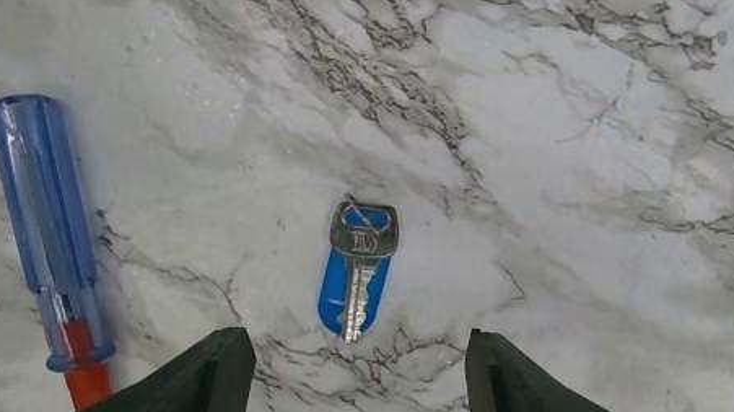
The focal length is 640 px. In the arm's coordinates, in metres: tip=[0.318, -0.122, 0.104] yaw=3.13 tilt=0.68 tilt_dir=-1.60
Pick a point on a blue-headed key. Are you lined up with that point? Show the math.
Blue-headed key: at (365, 228)
Spot straight below the gripper: (363, 270)
Offset right in the image ≈ 0.001 m
Offset up in the image ≈ 0.015 m
Image right, in the arm's axes = (cos(yaw), sin(yaw)) = (cos(3.13), sin(3.13)) = (-1.000, 0.012)
Image up, in the arm's axes = (-sin(yaw), cos(yaw)) = (-0.012, -1.000)
Move = offset right × image right + offset up × image up = 0.001 × (-1.000, 0.012) + 0.015 × (-0.012, -1.000) = (-0.001, -0.015) m
Goal = tip + move = (0.318, -0.122) + (-0.001, -0.015) = (0.317, -0.137) m
Distance to move = √((-0.001)² + (-0.015)²) = 0.015 m
Lined up (within 0.02 m)? 0.015 < 0.02, so yes
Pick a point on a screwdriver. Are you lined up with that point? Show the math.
Screwdriver: at (28, 122)
Spot straight below the gripper: (363, 270)
Offset right in the image ≈ -0.111 m
Offset up in the image ≈ 0.053 m
Image right, in the arm's axes = (cos(yaw), sin(yaw)) = (cos(3.13), sin(3.13)) = (-1.000, 0.012)
Image up, in the arm's axes = (-sin(yaw), cos(yaw)) = (-0.012, -1.000)
Move = offset right × image right + offset up × image up = -0.111 × (-1.000, 0.012) + 0.053 × (-0.012, -1.000) = (0.110, -0.054) m
Goal = tip + move = (0.318, -0.122) + (0.110, -0.054) = (0.428, -0.176) m
Distance to move = √(0.110² + (-0.054)²) = 0.123 m
Lined up (within 0.02 m)? 0.123 ≥ 0.02, so no
